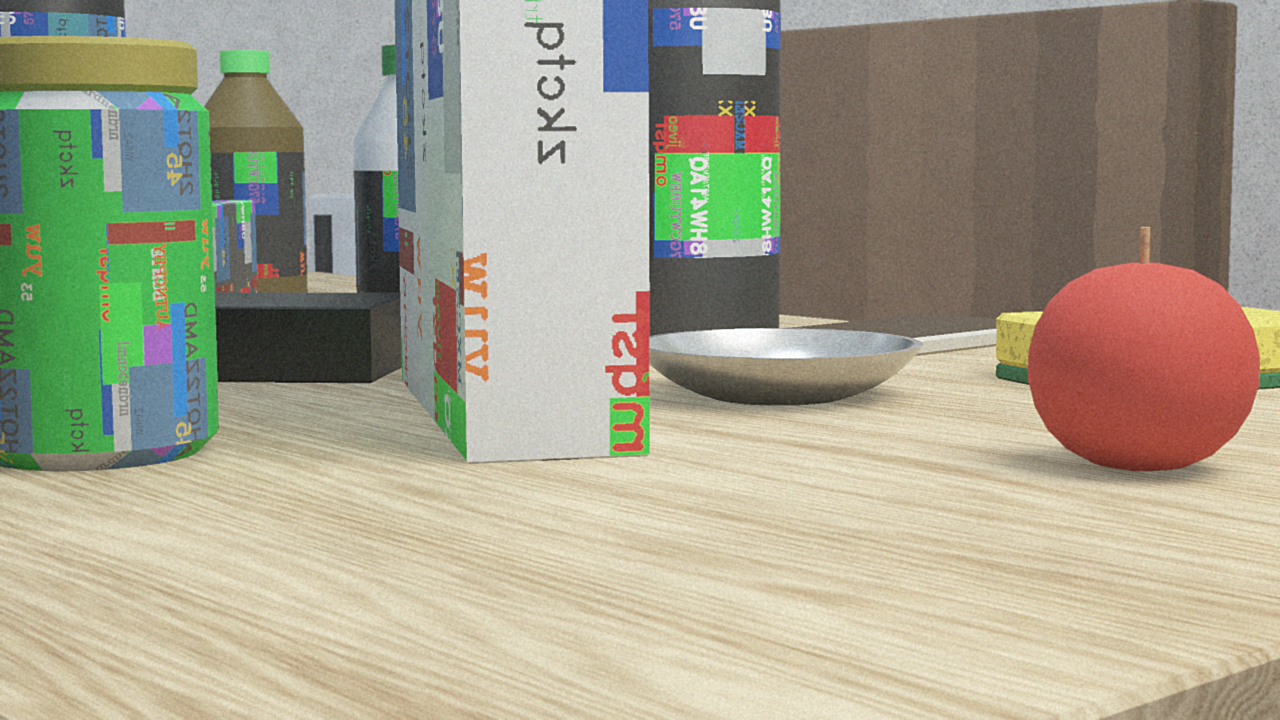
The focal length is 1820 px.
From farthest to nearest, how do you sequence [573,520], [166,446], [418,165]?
[418,165]
[166,446]
[573,520]

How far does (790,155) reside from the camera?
100.09 inches

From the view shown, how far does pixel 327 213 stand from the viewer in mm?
2802

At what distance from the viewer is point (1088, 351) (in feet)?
1.590

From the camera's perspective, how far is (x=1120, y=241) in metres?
2.136

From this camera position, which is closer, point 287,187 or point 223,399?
point 223,399

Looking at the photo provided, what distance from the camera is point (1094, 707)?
295mm

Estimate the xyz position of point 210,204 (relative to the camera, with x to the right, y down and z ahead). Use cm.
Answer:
(-12.8, -4.6, 54.0)

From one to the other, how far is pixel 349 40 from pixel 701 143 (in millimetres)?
4361

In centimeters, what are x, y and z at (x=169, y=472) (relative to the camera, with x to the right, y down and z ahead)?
(-13.3, 3.2, 51.4)

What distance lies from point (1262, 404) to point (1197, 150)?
4.968ft

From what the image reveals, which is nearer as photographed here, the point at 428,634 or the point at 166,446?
the point at 428,634

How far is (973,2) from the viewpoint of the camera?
3.920m

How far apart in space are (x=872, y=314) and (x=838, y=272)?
8.3 centimetres

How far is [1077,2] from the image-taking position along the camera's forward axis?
148.84 inches

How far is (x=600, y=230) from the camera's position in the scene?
525 mm

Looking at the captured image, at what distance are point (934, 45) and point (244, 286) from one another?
1.484 m
